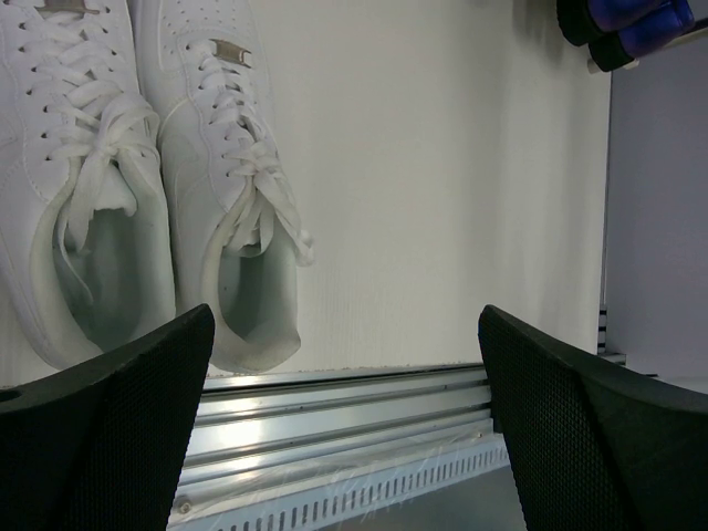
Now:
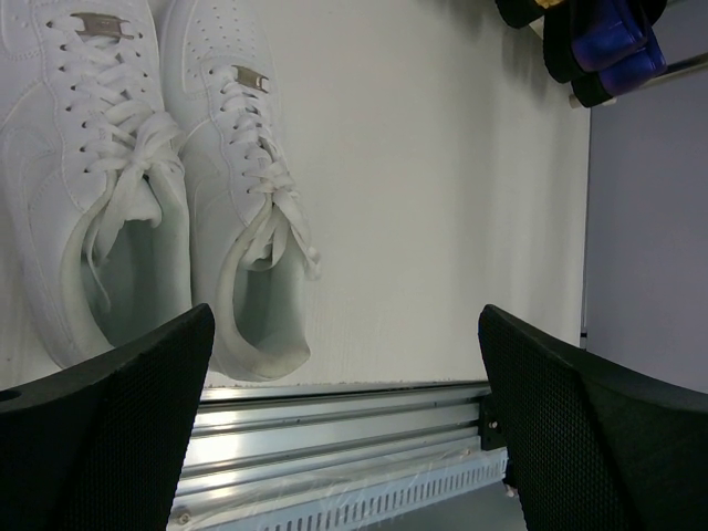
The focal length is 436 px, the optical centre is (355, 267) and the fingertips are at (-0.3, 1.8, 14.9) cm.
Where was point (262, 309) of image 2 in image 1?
[257, 295]
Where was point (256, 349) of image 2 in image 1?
[243, 340]
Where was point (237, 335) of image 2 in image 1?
[223, 326]
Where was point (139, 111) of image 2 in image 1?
[106, 92]
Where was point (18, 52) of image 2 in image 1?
out of view
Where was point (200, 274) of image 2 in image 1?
[184, 264]
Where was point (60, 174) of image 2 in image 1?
[21, 163]
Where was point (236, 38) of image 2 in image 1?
[214, 9]
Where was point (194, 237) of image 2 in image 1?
[175, 224]
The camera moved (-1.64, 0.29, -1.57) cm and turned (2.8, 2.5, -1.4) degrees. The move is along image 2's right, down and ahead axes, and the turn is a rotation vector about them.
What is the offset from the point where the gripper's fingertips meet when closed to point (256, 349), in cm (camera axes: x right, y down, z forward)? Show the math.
In image 1: (243, 340)
Lens distortion: small
With the camera's turn undone = (243, 340) rotated by (-2.8, -2.5, 1.4) degrees = (219, 360)
Parallax in x = 219 − 256 = -37 px
Pixels from centre = 219 − 355 = -136 px
Depth = (focal length × move right − pixels from centre × move ahead) ÷ parallax = (436 × (-1.64) − (-136) × (-1.57)) ÷ (-37) = (-715.04 − 213.52) ÷ (-37) = -928.56 ÷ (-37) = 25.1 cm
Right of the camera = (x − centre x) × depth ÷ focal length = (256 − 355) × 25.1 ÷ 436 = -5.7 cm
Down from the camera = (y − centre y) × depth ÷ focal length = (349 − 267) × 25.1 ÷ 436 = 4.7 cm
From the fingertips = (right, down, depth) − fingertips = (-5.7, 4.7, 25.1) − (-0.3, 1.8, 14.9) = (-5.4, 2.9, 10.2) cm
Between the fingers? no
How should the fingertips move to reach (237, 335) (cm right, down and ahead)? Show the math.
In image 1: (223, 326)
Lens distortion: small
With the camera's turn undone = (223, 326) rotated by (-2.8, -2.5, 1.4) degrees = (199, 345)
Parallax in x = 199 − 237 = -38 px
Pixels from centre = 199 − 355 = -156 px
Depth = (focal length × move right − pixels from centre × move ahead) ÷ parallax = (436 × (-1.64) − (-156) × (-1.57)) ÷ (-38) = (-715.04 − 244.92) ÷ (-38) = -959.96 ÷ (-38) = 25.3 cm
Right of the camera = (x − centre x) × depth ÷ focal length = (237 − 355) × 25.3 ÷ 436 = -6.8 cm
Down from the camera = (y − centre y) × depth ÷ focal length = (335 − 267) × 25.3 ÷ 436 = 3.9 cm
From the fingertips = (right, down, depth) − fingertips = (-6.8, 3.9, 25.3) − (-0.3, 1.8, 14.9) = (-6.5, 2.1, 10.4) cm
Between the fingers? no
